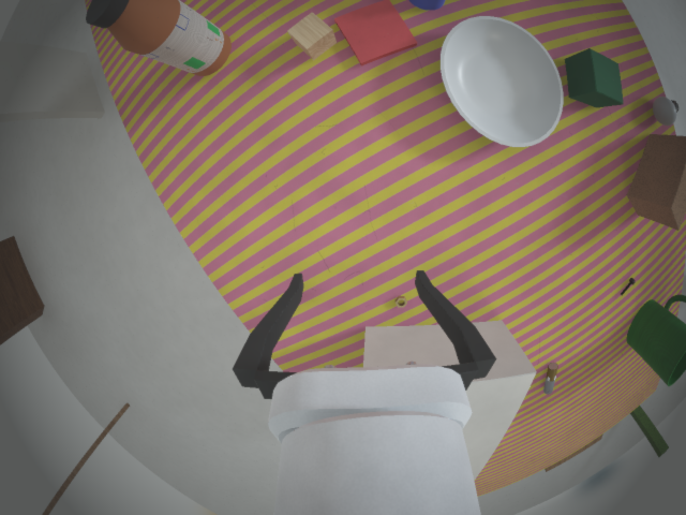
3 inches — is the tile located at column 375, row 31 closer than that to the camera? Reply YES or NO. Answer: NO
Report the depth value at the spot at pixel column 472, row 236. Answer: approximately 8.5 inches
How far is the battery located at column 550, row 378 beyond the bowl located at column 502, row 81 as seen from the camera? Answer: approximately 3.3 inches
